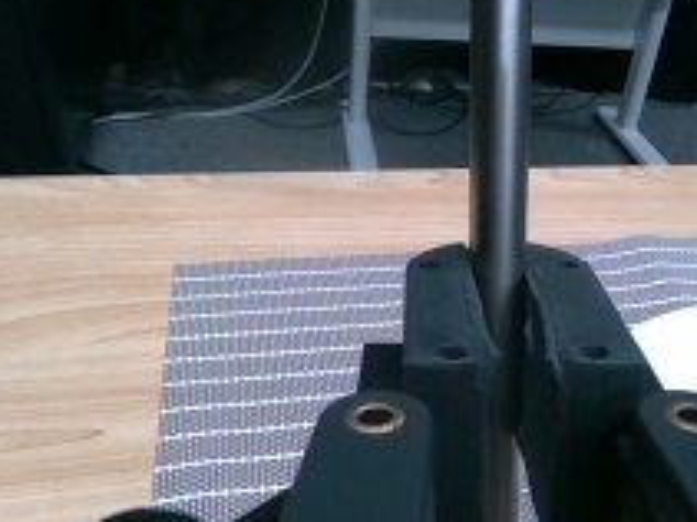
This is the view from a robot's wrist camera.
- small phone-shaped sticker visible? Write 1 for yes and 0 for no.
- 0
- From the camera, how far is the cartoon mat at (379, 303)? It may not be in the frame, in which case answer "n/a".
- n/a
- The mat at (285, 358) closer than pixel (160, 454)? Write 1 for yes and 0 for no. It may not be in the frame, in which case answer "n/a".
- 0
